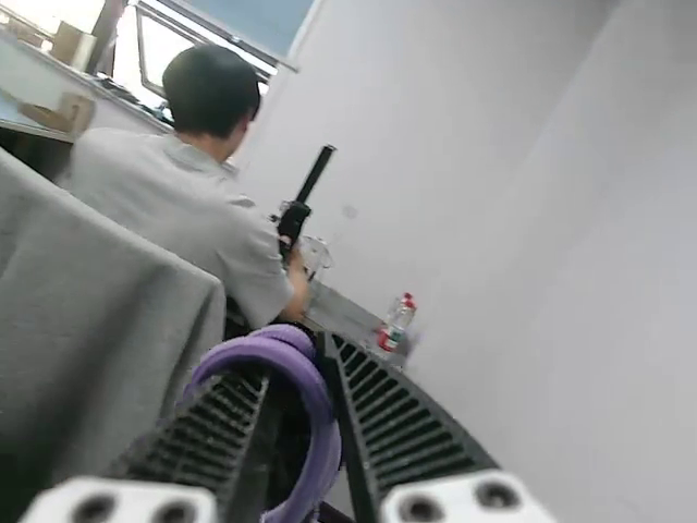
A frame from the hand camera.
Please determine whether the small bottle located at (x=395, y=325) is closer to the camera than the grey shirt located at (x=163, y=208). No.
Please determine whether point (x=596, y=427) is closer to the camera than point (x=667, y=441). No.
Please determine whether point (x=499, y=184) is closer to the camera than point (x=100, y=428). No.
